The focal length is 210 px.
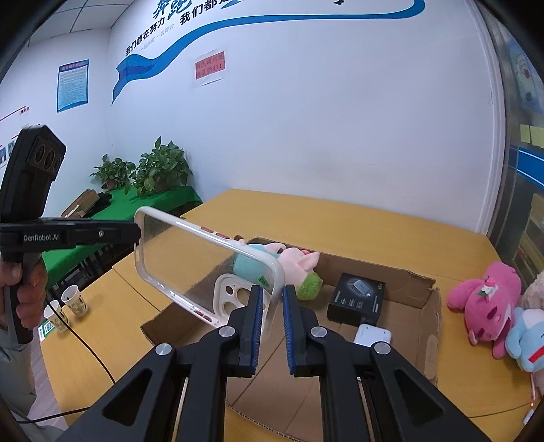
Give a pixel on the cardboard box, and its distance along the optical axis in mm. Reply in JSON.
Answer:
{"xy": [421, 306], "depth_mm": 352}

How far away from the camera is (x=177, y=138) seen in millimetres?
1153

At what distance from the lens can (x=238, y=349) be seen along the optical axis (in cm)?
6.9

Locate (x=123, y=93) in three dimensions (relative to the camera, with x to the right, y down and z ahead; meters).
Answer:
(-1.368, -1.312, 1.220)

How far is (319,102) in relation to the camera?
27.99 inches

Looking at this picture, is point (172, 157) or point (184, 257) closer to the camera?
point (184, 257)

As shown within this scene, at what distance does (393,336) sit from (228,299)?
353mm

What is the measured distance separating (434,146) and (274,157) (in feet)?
2.322

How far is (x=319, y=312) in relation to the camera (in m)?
0.395

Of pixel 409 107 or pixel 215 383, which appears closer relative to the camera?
pixel 215 383

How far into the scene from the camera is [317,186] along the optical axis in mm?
903

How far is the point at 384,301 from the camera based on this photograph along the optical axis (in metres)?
0.398

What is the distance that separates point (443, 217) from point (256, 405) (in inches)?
36.41

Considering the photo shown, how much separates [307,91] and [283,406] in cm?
97.7

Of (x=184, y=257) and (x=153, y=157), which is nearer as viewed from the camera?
(x=184, y=257)

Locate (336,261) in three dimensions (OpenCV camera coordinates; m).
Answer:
(0.140, 0.057, 0.436)

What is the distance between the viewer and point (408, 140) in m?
0.616

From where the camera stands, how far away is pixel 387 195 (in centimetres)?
76.5
